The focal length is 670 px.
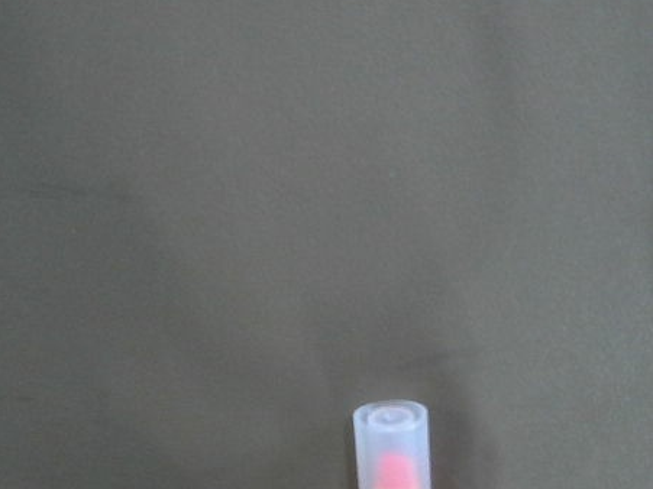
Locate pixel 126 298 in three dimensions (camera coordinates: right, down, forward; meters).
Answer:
(-0.042, 0.012, 0.144)

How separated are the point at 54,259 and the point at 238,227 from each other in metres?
0.039

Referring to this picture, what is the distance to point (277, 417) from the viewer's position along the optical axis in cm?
14.9

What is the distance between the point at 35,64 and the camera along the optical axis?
5.38 inches

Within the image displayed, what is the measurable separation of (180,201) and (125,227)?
0.013 meters

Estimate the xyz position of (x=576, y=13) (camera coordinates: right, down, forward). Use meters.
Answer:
(0.050, -0.046, 0.136)

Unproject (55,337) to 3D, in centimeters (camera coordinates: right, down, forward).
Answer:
(-5.8, 2.0, 14.5)

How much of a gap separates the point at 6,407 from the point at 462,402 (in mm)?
100

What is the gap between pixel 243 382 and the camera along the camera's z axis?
0.147 metres

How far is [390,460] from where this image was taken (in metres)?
0.141

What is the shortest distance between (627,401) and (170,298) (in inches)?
4.10

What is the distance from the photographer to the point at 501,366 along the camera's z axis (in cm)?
14.7

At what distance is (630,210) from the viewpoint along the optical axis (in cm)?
14.2

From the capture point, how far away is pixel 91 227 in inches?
5.58

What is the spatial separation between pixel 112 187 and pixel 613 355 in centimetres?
11.4

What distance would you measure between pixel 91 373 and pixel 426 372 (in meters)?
0.073

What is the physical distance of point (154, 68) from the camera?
13.7cm

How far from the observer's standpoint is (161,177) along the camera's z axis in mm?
140
